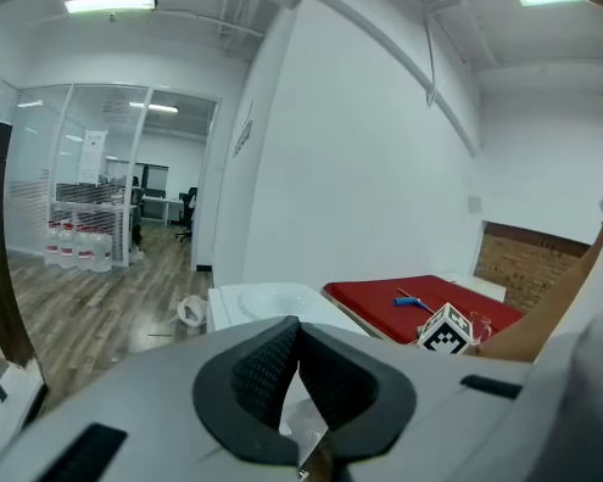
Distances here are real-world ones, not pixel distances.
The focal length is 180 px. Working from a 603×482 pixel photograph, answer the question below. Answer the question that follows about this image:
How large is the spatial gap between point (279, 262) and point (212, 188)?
6.319 feet

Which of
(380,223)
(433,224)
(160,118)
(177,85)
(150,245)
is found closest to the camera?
(380,223)

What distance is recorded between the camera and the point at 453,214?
142.0 centimetres

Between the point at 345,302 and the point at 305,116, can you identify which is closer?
the point at 305,116

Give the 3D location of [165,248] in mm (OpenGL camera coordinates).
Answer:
(-2404, -147, -2805)

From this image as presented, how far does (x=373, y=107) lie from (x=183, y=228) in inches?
198.52

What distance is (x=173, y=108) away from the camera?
290.9 cm

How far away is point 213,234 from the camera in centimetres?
227.4

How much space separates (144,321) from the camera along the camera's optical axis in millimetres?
1137

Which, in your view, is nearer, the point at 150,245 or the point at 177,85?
the point at 177,85

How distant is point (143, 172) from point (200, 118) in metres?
2.48

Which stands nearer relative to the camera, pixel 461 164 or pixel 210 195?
pixel 461 164

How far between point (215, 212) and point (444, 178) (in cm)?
245.4

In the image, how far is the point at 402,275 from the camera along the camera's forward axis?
1.15 metres

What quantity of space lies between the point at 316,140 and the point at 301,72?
28.5 centimetres

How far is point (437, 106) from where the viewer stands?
3.378ft

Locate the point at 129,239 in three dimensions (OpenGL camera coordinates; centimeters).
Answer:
(-248.7, 1.8, -208.4)

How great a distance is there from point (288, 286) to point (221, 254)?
1.05 m

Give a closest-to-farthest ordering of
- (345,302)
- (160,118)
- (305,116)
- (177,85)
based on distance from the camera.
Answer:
(305,116), (345,302), (177,85), (160,118)

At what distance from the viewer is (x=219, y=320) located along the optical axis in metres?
0.30

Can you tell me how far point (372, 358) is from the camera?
0.227 feet

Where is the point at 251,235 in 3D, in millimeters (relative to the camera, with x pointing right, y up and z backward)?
(-173, 19, -625)

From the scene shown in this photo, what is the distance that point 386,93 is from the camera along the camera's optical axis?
0.77m
